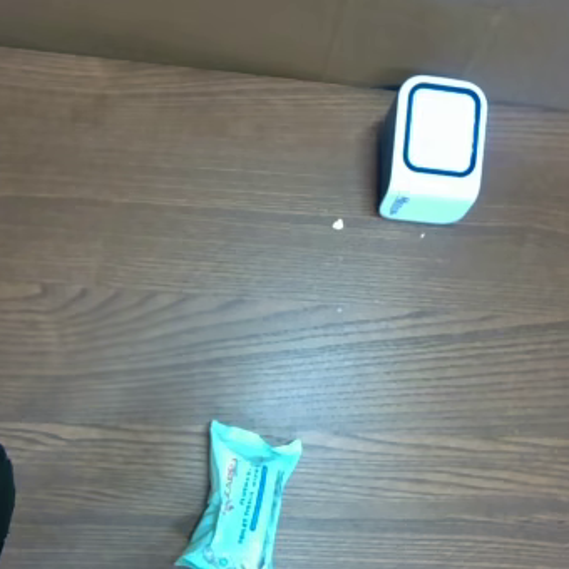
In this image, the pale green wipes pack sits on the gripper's left.
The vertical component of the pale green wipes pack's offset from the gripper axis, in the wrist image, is 30 centimetres down.
